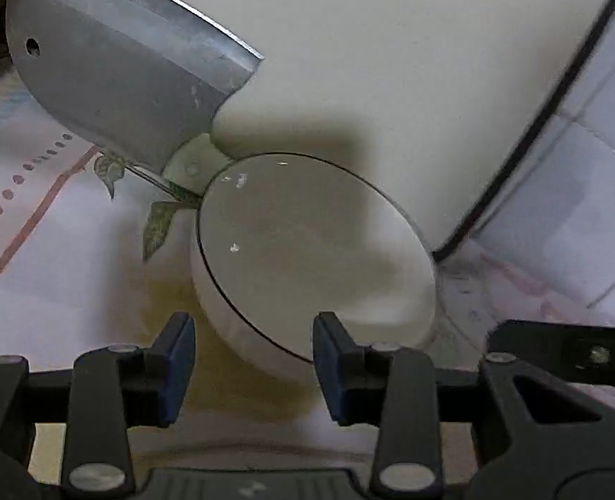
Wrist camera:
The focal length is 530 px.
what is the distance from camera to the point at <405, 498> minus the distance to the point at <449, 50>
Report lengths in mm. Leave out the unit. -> -201
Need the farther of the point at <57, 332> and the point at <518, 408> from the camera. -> point at <57, 332>
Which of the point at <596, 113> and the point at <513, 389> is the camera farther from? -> point at <596, 113>
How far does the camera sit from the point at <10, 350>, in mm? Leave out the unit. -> 192
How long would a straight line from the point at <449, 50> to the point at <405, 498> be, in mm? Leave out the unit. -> 251
